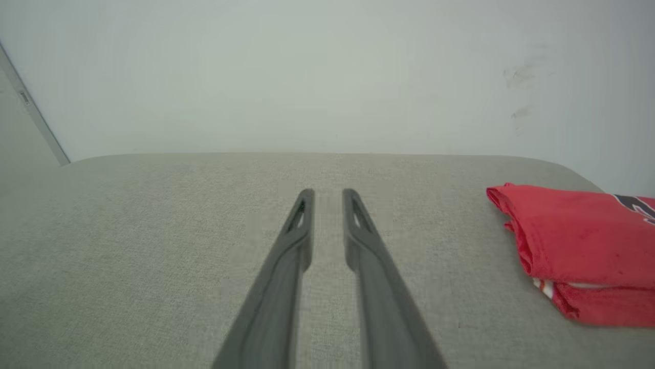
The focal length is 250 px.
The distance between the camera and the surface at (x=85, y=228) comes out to 32.7 cm.
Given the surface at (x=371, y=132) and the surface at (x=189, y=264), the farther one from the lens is the surface at (x=371, y=132).
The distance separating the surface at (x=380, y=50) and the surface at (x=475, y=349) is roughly 56.7 cm.
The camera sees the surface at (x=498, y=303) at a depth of 20.5 cm.
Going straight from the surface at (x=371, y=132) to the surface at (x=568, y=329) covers 53.8 cm.
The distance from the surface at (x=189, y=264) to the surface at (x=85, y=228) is 19.8 cm.
